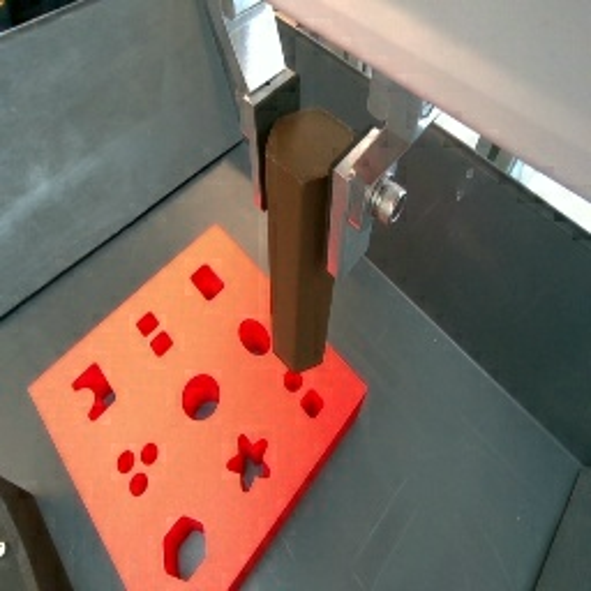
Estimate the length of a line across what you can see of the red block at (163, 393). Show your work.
True span ≈ 23.2 cm
Opposite edges: (100, 323), (279, 522)
Apparent span = sqrt((279 - 100)^2 + (522 - 323)^2) = 268 px
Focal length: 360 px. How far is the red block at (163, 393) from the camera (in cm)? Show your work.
Distance from the camera = focal length * true span / apparent span = 360 * 23.2 / 268 = 31.2 cm
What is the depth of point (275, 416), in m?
0.33
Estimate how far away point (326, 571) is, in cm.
32.1
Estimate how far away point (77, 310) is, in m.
0.43
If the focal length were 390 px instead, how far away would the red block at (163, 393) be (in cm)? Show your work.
Distance from the camera = focal length * true span / apparent span = 390 * 23.2 / 268 = 33.8 cm
